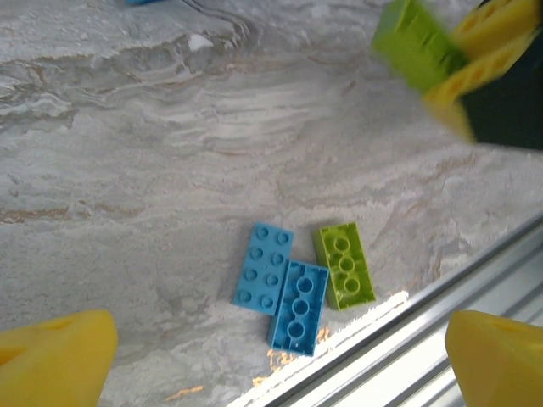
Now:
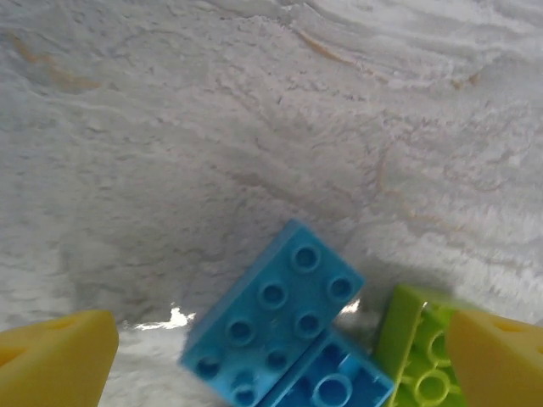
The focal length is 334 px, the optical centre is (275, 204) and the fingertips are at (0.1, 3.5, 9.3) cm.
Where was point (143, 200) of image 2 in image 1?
[184, 248]
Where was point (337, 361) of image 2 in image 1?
[299, 270]
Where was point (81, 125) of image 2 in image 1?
[143, 228]
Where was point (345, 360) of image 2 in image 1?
[303, 268]
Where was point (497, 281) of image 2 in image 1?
[358, 213]
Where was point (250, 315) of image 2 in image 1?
[253, 265]
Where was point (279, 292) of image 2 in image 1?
[260, 250]
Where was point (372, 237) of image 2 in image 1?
[292, 218]
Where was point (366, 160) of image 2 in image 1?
[272, 188]
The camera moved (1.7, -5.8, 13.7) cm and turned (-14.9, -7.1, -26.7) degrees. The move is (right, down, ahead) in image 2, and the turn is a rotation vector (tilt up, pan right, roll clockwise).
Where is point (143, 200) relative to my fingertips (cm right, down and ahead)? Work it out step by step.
Same point in image 1: (184, 248)
Lens distortion: small
Corrected for the turn = (184, 248) rotated by (14.9, 7.1, 26.7) degrees = (235, 128)
Parallax in x = 235 - 143 = 92 px
Pixels from centre = 235 - 275 = -40 px
Depth = (focal length · move right - pixels from centre · move ahead) / parallax = (334 · 1.7 - (-40) · 13.7) / 92 = (567.8 - (-548)) / 92 = 1115.8 / 92 = 12.1 cm
Right of the camera = (x - centre x) · depth / focal length = (143 - 275) · 12.1 / 334 = -4.8 cm
Down from the camera = (y - centre y) · depth / focal length = (200 - 204) · 12.1 / 334 = -0.1 cm
From the fingertips = (right, down, depth) - fingertips = (-4.8, -0.1, 12.1) - (0.1, 3.5, 9.3) = (-4.9, -3.6, 2.8) cm
Between the fingers? no
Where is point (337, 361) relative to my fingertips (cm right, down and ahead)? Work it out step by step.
Same point in image 1: (299, 270)
Lens distortion: small
Corrected for the turn = (299, 270) rotated by (14.9, 7.1, 26.7) degrees = (327, 199)
Parallax in y = 199 - 361 = -162 px
Pixels from centre = 199 - 204 = -5 px
Depth = (focal length · move down - pixels from centre · move ahead) / parallax = (334 · (-5.8) - (-5) · 13.7) / (-162) = (-1937.2 - (-68.5)) / (-162) = -1868.7 / (-162) = 11.5 cm
Right of the camera = (x - centre x) · depth / focal length = (337 - 275) · 11.5 / 334 = 2.1 cm
Down from the camera = (y - centre y) · depth / focal length = (361 - 204) · 11.5 / 334 = 5.4 cm
From the fingertips = (right, down, depth) - fingertips = (2.1, 5.4, 11.5) - (0.1, 3.5, 9.3) = (2.0, 1.9, 2.2) cm
Between the fingers? no
